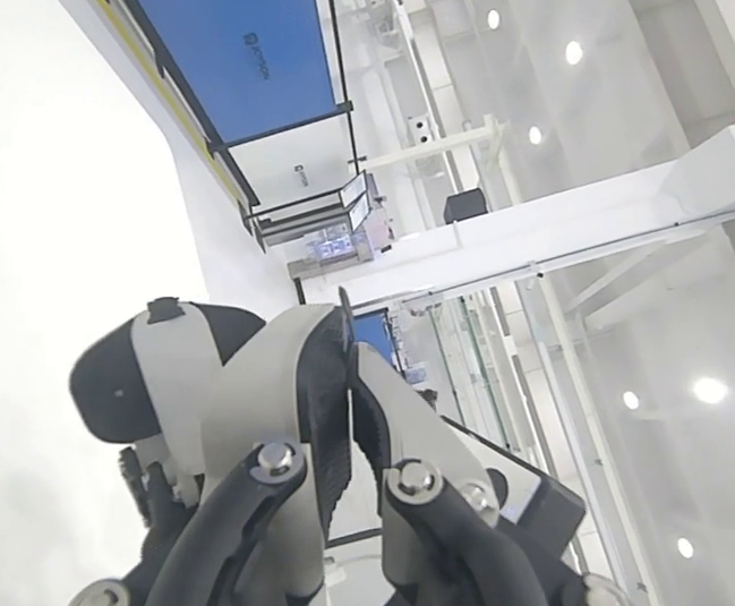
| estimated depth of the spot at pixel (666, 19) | 3.19 m |
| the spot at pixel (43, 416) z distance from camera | 0.29 m |
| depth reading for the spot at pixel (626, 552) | 4.53 m |
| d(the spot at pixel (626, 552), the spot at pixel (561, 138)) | 3.63 m |
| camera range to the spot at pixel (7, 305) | 0.29 m |
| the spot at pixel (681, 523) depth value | 3.93 m |
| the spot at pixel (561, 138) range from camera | 4.36 m |
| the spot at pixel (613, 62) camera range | 3.61 m |
